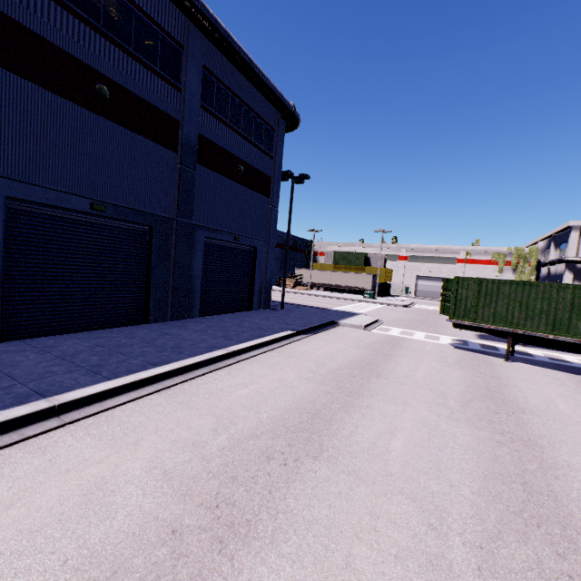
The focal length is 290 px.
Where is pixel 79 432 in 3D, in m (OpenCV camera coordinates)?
(-3.72, 2.51, 5.12)

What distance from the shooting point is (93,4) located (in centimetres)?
1012

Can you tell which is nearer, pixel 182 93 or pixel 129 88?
pixel 129 88

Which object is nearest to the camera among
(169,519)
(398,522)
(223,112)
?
(169,519)

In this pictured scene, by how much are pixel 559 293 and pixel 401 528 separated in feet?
41.7

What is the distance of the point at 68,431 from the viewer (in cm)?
512

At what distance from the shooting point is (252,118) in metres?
18.3

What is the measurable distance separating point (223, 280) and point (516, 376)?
14.8m

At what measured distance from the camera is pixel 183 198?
1391cm

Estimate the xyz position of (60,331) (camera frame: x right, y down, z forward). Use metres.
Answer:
(-8.29, 1.49, 10.47)

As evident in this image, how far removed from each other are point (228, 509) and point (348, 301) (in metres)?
34.2

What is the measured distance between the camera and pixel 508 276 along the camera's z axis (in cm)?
5397

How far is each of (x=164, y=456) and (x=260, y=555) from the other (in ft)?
7.48

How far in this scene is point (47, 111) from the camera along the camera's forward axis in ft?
30.3

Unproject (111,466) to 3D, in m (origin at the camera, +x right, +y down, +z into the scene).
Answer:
(-2.70, 2.64, 4.37)

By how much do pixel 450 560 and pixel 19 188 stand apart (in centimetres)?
1306

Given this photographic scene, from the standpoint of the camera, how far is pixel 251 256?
20.0 meters

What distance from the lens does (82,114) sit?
1006 cm

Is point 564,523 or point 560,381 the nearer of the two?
point 564,523

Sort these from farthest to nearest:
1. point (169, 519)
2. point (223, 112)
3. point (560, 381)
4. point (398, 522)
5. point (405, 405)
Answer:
point (223, 112) > point (560, 381) > point (405, 405) > point (398, 522) > point (169, 519)

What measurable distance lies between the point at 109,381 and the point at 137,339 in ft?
13.1

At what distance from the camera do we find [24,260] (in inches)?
370
